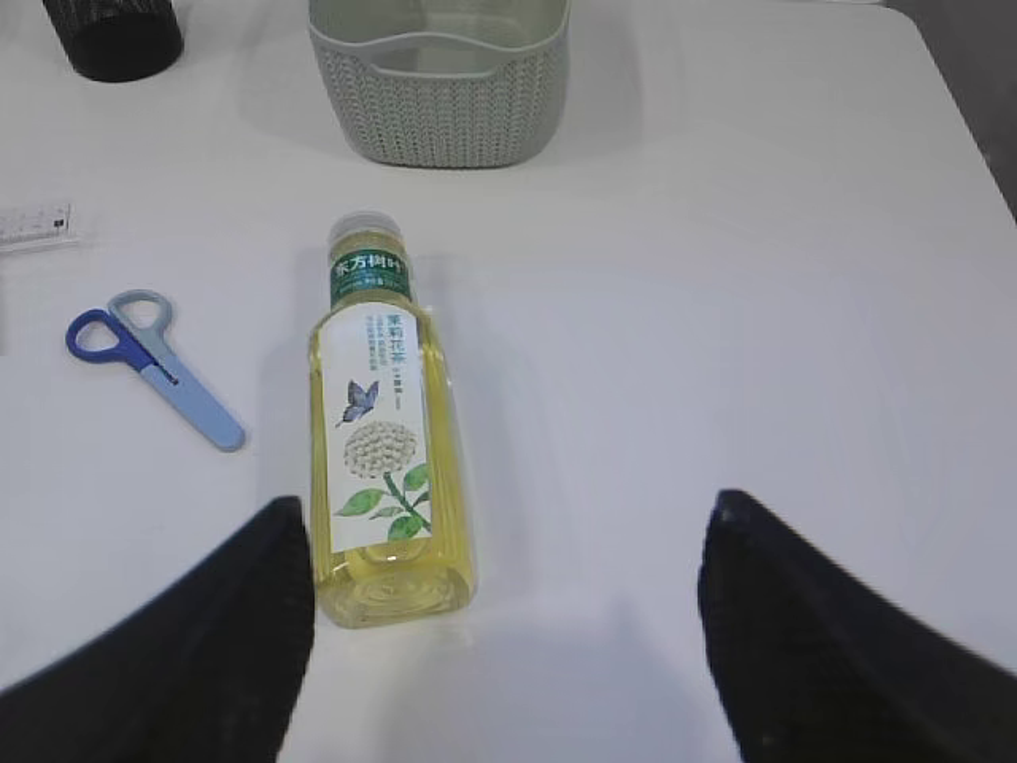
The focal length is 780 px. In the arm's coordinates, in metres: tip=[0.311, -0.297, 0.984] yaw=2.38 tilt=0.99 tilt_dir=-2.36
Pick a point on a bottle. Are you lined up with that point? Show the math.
Bottle: at (388, 437)
Where the gripper would land if lowered vertically: (473, 717)
Error right in the picture ≈ -0.036 m
Error up in the picture ≈ 0.096 m
Picture right, in the arm's axes = (cos(yaw), sin(yaw)) = (cos(2.38), sin(2.38)) = (-0.724, 0.690)
Picture up, in the arm's axes = (-sin(yaw), cos(yaw)) = (-0.690, -0.724)
Move = error right × picture right + error up × picture up = -0.036 × (-0.724, 0.690) + 0.096 × (-0.690, -0.724) = (-0.040, -0.094) m
Goal = tip + move = (0.311, -0.297) + (-0.040, -0.094) = (0.271, -0.391) m
Distance to move = √((-0.040)² + (-0.094)²) = 0.102 m
Lined up (within 0.02 m)? 0.102 ≥ 0.02, so no
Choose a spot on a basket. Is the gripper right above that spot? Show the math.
Basket: at (439, 86)
Where the gripper would land if lowered vertically: (473, 717)
Error right in the picture ≈ -0.022 m
Error up in the picture ≈ 0.319 m
Picture right, in the arm's axes = (cos(yaw), sin(yaw)) = (cos(2.38), sin(2.38)) = (-0.724, 0.690)
Picture up, in the arm's axes = (-sin(yaw), cos(yaw)) = (-0.690, -0.724)
Move = error right × picture right + error up × picture up = -0.022 × (-0.724, 0.690) + 0.319 × (-0.690, -0.724) = (-0.204, -0.246) m
Goal = tip + move = (0.311, -0.297) + (-0.204, -0.246) = (0.107, -0.543) m
Distance to move = √((-0.204)² + (-0.246)²) = 0.320 m
Lined up (within 0.02 m)? 0.320 ≥ 0.02, so no
